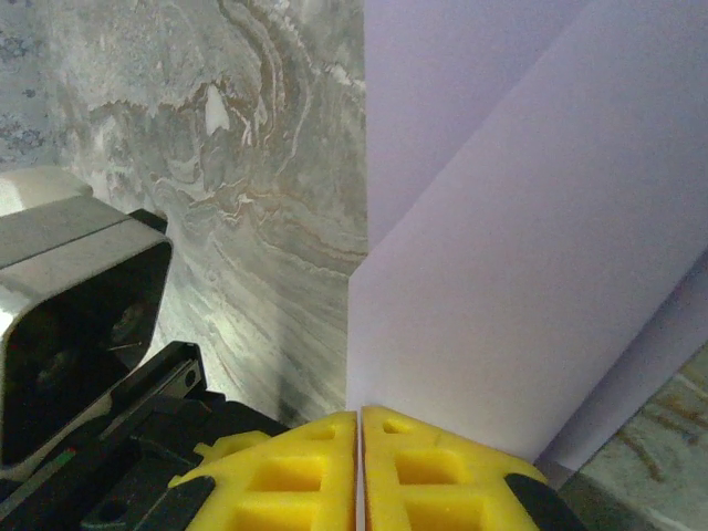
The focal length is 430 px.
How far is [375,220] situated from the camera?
0.10 m

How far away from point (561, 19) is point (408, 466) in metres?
0.07

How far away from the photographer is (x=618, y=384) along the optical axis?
0.07 metres

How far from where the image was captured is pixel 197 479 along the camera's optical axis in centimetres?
6.3

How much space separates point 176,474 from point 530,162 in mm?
110

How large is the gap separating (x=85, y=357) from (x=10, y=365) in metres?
0.02

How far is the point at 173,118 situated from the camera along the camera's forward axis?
0.656 ft

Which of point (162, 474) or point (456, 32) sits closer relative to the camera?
point (456, 32)

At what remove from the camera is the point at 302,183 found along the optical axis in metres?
0.13

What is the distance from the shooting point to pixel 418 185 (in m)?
0.09

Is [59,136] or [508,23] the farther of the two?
[59,136]

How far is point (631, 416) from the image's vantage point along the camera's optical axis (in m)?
0.07

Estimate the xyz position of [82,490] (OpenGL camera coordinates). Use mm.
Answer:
(-65, -54, -102)

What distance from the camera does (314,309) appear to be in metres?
0.13

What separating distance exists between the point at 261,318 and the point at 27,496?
8.2 cm

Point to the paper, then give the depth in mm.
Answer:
[532,220], 64 mm

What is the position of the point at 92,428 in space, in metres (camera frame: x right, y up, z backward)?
(-0.076, -0.047, -0.123)

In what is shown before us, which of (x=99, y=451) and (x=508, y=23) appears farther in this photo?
(x=99, y=451)
